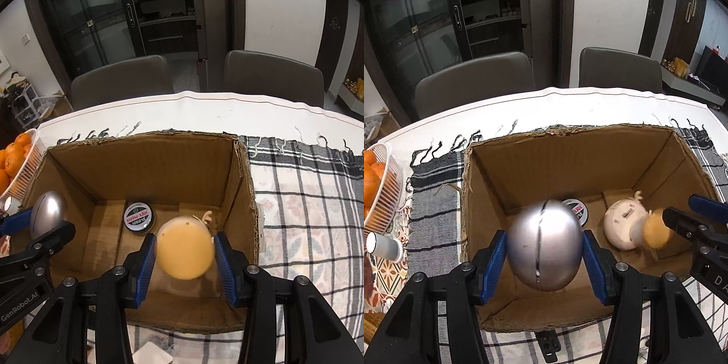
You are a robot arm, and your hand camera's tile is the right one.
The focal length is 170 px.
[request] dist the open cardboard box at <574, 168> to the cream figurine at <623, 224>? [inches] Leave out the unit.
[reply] 3.9
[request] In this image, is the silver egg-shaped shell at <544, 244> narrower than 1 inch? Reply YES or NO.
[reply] NO
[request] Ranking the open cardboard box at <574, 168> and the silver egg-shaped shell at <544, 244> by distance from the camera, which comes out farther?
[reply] open cardboard box
